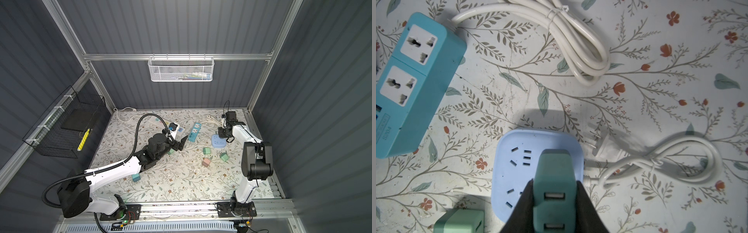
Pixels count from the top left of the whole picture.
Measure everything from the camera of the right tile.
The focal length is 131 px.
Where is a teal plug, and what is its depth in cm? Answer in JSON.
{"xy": [553, 167], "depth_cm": 8.7}
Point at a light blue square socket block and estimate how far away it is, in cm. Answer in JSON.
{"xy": [512, 167], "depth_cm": 14.1}
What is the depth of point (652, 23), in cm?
16.8
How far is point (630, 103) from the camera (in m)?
0.167
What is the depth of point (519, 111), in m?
0.172
